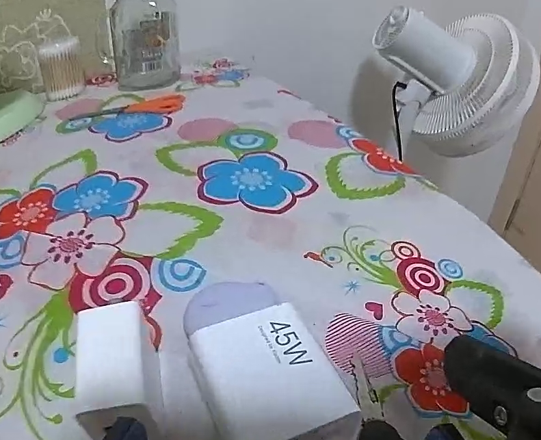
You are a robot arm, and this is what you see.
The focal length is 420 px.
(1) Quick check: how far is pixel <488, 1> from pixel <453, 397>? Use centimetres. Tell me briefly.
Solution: The distance is about 97.6 cm.
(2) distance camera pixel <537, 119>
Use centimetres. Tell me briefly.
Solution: Around 99.3 cm.
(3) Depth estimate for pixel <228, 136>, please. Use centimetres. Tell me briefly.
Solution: 35.9 cm or so.
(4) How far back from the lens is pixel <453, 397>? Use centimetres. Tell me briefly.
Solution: About 15.9 cm from the camera.
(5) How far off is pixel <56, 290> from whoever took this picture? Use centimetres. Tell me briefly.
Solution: 20.7 cm, roughly.
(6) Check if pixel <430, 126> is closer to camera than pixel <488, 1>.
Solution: yes
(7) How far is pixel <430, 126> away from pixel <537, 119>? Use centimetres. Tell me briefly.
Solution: ~58.8 cm
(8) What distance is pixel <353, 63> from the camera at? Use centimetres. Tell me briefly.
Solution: Roughly 76.6 cm.
